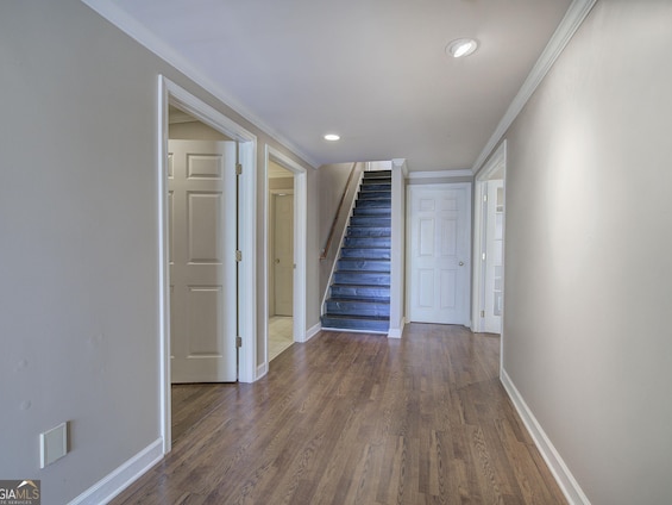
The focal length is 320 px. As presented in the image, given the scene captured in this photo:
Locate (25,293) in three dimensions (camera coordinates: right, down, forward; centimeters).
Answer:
(-114, 15, 123)

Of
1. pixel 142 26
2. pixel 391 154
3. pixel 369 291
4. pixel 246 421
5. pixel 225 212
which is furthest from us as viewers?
pixel 369 291

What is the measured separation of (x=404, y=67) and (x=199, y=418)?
8.67 ft

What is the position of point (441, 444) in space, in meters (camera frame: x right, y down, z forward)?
(0.63, 1.14, 1.91)

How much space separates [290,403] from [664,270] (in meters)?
2.30

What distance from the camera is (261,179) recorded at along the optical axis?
291 cm

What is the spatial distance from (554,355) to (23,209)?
96.8 inches

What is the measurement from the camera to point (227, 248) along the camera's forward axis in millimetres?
2746

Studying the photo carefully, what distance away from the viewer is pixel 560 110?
163cm

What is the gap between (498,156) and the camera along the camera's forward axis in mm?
3026

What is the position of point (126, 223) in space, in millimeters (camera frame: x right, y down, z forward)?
(-1025, -143, 1622)

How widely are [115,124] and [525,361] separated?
2.75 metres

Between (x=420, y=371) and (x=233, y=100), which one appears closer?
(x=233, y=100)

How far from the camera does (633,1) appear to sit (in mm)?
1041

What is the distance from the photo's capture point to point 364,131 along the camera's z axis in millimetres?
3016

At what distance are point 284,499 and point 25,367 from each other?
1199 mm

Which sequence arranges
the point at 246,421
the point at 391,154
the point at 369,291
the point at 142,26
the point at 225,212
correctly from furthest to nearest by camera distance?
the point at 369,291, the point at 391,154, the point at 225,212, the point at 246,421, the point at 142,26

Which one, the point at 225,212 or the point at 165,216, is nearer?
the point at 165,216

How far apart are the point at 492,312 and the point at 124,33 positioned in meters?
4.52

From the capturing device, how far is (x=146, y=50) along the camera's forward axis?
5.60 feet

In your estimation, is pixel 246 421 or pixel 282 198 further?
pixel 282 198

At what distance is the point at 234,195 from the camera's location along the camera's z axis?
8.95 ft

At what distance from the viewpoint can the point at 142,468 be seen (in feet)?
5.61
